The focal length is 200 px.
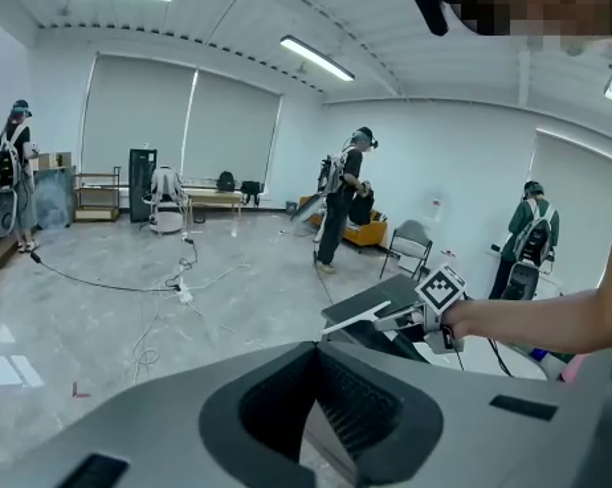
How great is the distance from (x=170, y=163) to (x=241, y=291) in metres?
3.03

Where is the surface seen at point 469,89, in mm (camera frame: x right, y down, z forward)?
(2372, -2306, 1947)

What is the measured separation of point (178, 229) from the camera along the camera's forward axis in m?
2.62

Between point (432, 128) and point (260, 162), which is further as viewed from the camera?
point (260, 162)

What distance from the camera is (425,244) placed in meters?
2.46

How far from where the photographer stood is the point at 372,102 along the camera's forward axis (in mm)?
3338

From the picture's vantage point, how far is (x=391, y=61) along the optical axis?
2135 millimetres

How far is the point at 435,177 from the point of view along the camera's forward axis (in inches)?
106.60

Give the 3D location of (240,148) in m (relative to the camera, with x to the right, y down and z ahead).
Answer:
(-1.372, -1.968, 3.832)

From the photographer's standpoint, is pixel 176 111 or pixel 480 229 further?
pixel 176 111

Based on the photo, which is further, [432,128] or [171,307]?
[432,128]

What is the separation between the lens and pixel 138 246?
1994 mm

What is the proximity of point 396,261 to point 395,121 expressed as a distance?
2.54 metres

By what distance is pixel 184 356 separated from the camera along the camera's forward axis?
3.306ft

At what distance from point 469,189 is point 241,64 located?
176.15 inches

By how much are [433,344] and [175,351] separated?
4.372 feet

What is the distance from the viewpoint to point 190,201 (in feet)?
9.54

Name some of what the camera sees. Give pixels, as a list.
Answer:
- squeegee (351, 319)
